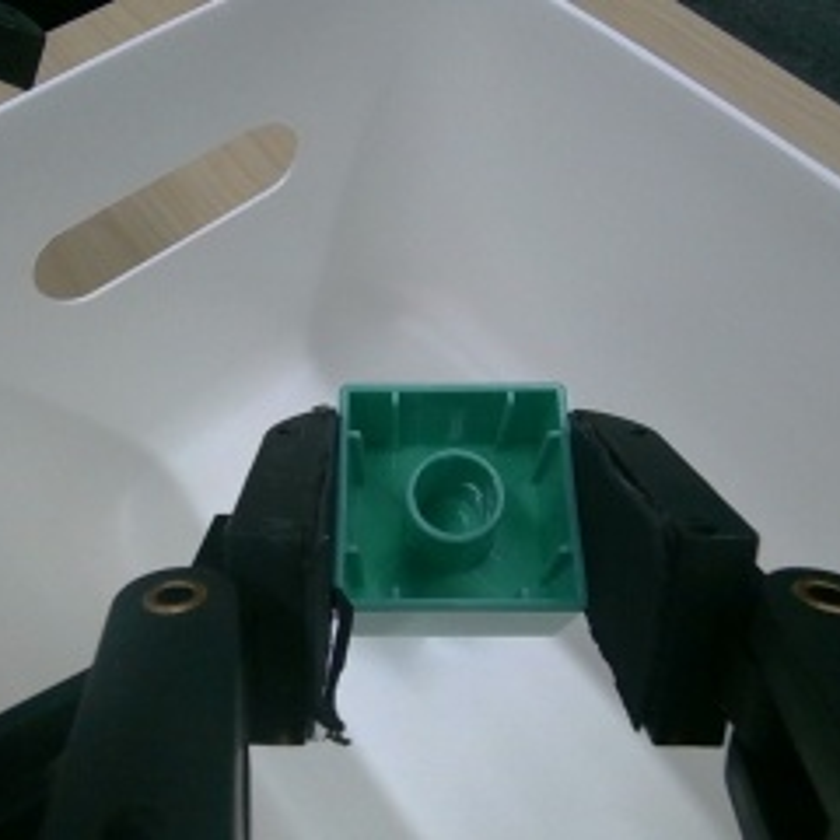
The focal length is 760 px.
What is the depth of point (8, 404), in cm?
21.3
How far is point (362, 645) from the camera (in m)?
0.250
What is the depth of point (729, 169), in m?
0.165
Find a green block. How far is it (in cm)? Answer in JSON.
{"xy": [456, 512], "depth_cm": 10.5}
